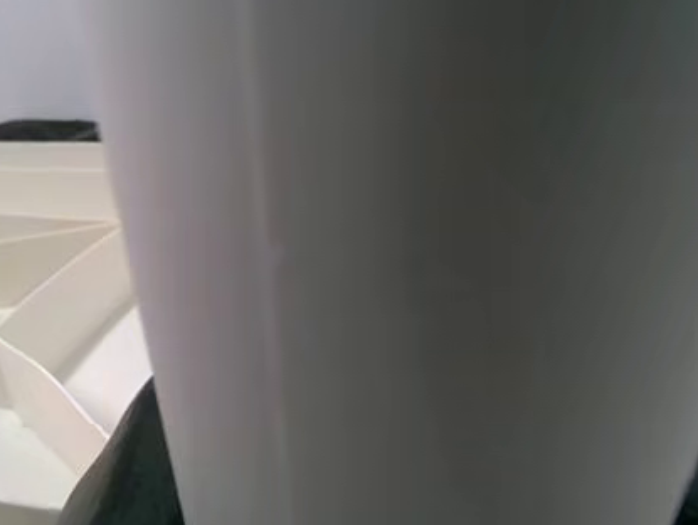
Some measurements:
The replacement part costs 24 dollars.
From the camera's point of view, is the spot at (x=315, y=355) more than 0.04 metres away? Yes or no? yes
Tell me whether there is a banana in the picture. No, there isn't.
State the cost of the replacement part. 24 dollars
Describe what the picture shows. A large, smooth grey surface fills most of the view very close to the camera, with a white structure with thin raised walls and some dark shapes at the left.
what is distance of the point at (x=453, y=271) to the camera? Approximately 0.049 metres.
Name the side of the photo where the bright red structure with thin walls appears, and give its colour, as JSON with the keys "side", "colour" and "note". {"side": "left", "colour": "white", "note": "The structure with thin walls is white or cream, not bright red."}
